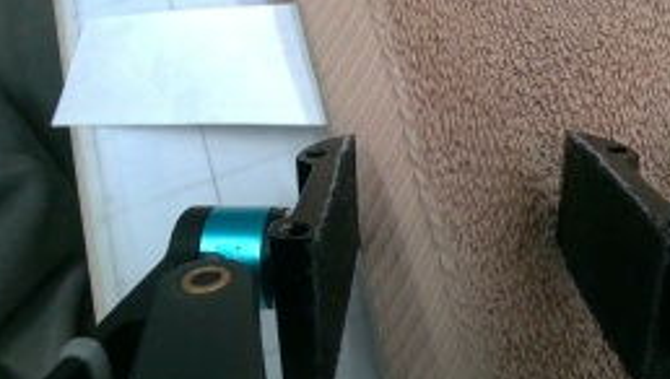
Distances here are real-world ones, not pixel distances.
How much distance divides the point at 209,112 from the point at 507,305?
0.077m

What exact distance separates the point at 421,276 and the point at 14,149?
21.1cm

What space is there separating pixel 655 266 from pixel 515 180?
4.5 centimetres

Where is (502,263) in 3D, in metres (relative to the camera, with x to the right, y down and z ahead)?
(0.031, 0.014, 0.103)

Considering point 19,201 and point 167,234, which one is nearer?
point 167,234

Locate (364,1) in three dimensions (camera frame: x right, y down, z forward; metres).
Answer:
(0.008, -0.048, 0.142)

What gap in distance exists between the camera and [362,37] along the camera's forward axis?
0.136 m

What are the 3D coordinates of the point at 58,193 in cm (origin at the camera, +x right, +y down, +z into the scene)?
(-11.4, 0.1, 25.1)

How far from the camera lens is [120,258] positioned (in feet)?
0.404

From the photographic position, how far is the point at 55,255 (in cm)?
24.3

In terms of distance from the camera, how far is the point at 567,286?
10.0 cm

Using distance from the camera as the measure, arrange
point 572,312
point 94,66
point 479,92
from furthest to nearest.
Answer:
point 94,66
point 479,92
point 572,312

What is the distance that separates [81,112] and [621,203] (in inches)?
4.63

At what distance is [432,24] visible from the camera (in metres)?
0.130

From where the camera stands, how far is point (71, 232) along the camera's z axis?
250 mm

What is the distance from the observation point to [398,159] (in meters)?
0.112

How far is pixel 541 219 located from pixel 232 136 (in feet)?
0.228

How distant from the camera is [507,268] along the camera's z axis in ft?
0.336

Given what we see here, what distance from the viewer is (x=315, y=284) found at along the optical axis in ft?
0.240

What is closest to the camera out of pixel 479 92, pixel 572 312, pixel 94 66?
pixel 572 312

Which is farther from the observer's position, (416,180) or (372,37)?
(372,37)

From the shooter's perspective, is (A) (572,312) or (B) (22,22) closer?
(A) (572,312)
